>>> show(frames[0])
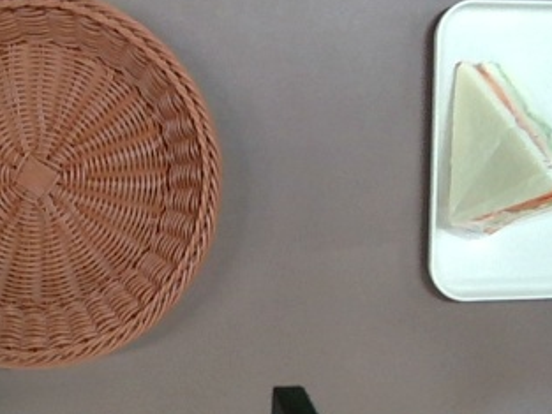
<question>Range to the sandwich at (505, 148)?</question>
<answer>~0.572 metres</answer>
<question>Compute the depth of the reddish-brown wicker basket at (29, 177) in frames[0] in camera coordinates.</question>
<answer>~0.535 metres</answer>
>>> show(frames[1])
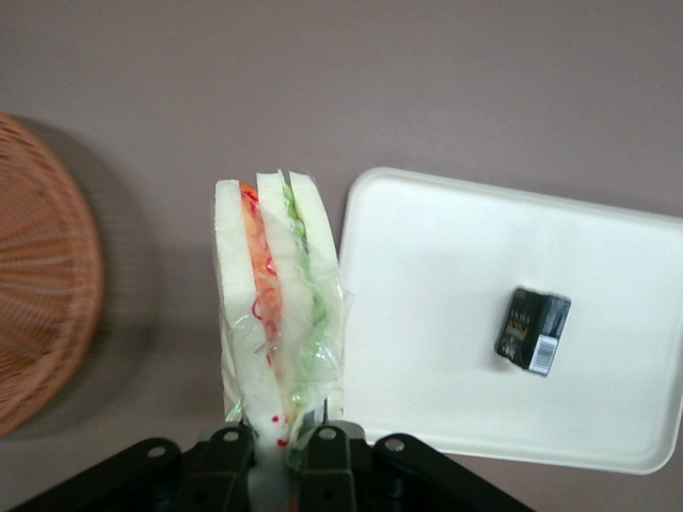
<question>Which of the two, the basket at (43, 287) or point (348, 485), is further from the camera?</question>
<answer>The basket at (43, 287)</answer>
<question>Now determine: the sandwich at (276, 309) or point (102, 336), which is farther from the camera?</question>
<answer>Point (102, 336)</answer>
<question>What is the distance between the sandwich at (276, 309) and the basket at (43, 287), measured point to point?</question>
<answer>~0.324 metres</answer>
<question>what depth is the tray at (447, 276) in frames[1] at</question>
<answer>~0.404 metres</answer>
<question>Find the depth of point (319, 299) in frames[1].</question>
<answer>~0.154 metres</answer>
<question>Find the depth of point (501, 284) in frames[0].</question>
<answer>~0.661 metres</answer>
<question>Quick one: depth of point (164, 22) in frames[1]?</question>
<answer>~0.370 metres</answer>
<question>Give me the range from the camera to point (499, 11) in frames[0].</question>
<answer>~0.625 metres</answer>
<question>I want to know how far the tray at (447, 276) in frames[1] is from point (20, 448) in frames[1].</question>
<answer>~0.433 metres</answer>
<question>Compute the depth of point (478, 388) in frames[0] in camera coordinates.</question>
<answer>~0.672 metres</answer>
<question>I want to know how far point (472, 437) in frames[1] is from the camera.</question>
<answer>~0.419 metres</answer>
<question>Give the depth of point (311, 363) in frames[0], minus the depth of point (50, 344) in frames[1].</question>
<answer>0.266 metres</answer>
